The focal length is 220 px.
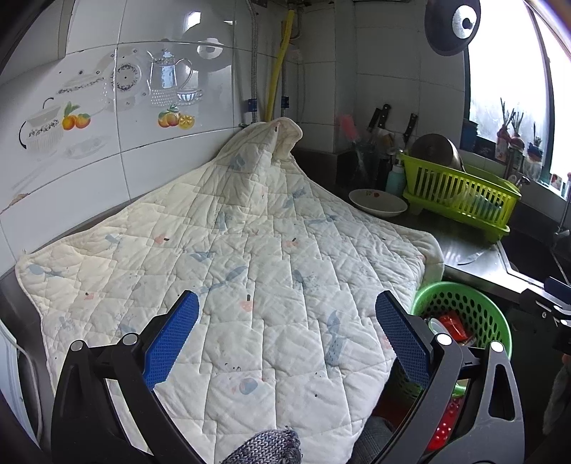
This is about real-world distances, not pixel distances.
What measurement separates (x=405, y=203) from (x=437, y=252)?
0.244 metres

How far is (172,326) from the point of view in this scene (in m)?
0.082

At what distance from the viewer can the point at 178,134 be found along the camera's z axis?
17.29 inches

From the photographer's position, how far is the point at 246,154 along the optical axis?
51.2 cm

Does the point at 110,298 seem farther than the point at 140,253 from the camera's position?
No

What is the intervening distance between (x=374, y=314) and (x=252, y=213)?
1.194ft

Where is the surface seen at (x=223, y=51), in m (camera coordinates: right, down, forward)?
(-0.172, -0.482, 0.429)

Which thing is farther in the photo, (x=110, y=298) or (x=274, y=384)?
(x=110, y=298)

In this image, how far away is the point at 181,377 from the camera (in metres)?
0.199

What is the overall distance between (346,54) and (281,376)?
98.5 cm

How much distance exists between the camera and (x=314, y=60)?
0.628 metres

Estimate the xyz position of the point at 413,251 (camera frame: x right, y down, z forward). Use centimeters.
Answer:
(27.2, 4.5, 41.8)

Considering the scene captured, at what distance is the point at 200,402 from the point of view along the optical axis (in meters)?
0.174

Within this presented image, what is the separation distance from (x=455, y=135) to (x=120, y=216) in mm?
1111

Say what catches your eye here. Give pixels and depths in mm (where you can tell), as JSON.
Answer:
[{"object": "basket", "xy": [475, 307]}, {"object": "quilted white cloth", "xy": [232, 268], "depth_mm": 385}]

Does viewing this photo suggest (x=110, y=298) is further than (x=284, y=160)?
No

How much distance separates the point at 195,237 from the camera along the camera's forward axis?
45.4 centimetres

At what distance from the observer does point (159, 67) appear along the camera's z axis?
323 mm
